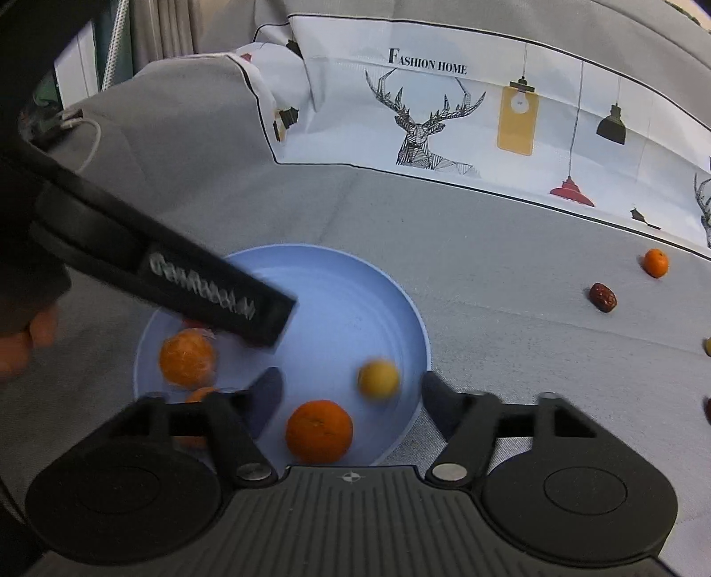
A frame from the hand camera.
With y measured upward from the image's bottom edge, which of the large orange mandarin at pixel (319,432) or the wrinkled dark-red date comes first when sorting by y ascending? the large orange mandarin
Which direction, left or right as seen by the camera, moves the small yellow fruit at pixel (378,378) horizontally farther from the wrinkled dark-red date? left
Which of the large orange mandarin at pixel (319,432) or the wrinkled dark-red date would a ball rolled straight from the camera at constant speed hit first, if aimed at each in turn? the large orange mandarin
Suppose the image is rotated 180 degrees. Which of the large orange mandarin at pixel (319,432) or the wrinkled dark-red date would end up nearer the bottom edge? the wrinkled dark-red date
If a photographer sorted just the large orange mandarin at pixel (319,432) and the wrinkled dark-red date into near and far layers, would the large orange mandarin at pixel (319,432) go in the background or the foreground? the foreground
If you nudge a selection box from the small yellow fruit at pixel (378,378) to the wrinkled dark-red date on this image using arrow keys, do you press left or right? right
